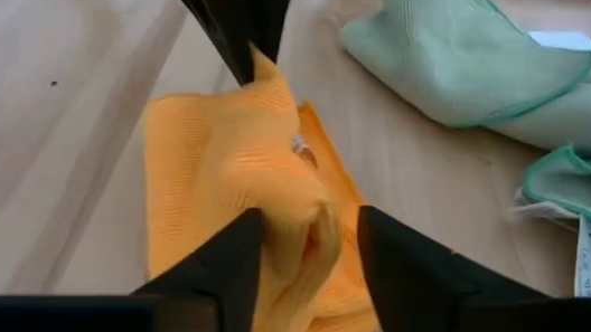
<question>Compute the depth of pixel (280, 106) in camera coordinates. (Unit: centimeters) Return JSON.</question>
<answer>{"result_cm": 16.0}</answer>
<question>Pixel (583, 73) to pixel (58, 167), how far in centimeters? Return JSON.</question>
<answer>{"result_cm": 32.1}</answer>
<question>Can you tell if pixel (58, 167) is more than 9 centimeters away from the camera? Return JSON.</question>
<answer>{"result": true}</answer>
